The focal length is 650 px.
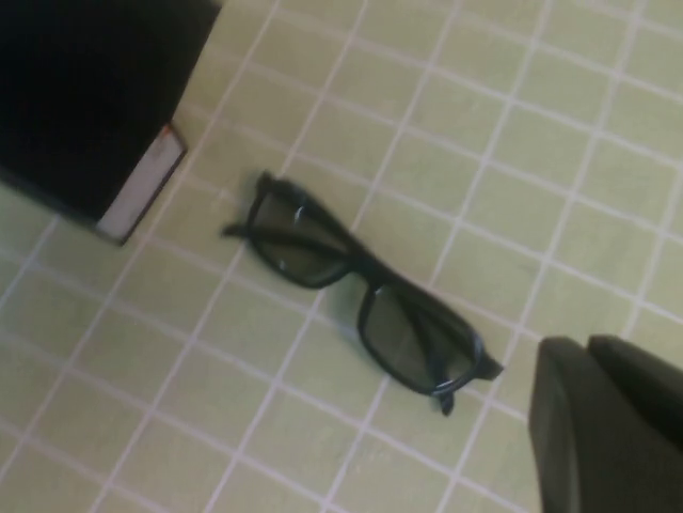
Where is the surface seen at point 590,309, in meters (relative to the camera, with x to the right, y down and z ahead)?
(0.131, 0.020, 0.340)

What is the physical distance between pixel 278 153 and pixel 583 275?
0.179 metres

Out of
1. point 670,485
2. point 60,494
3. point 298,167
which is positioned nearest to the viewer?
point 670,485

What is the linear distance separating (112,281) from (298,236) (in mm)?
101

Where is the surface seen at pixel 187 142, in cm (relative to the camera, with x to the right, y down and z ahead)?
(-8.7, -7.3, 37.0)

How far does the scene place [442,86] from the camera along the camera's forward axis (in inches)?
14.97

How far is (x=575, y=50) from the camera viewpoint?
387 millimetres

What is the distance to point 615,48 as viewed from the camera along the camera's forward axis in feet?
1.272

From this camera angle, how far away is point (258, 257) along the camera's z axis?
0.349m

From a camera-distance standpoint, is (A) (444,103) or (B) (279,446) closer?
(B) (279,446)

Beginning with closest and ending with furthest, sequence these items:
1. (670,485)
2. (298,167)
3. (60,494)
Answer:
(670,485) < (60,494) < (298,167)

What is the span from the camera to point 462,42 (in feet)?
1.278

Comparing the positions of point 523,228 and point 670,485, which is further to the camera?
point 523,228

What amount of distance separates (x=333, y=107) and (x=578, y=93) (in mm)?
142

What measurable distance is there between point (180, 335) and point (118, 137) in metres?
0.104

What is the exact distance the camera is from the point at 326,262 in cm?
34.7

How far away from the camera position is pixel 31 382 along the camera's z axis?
332mm

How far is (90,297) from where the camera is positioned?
0.344m

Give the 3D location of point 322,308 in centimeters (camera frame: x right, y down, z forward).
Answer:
(-0.9, 2.0, 34.1)

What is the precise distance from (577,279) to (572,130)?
88mm

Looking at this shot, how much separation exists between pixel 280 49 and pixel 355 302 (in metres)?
0.163

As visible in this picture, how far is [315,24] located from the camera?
395mm

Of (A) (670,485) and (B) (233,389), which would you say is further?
(B) (233,389)
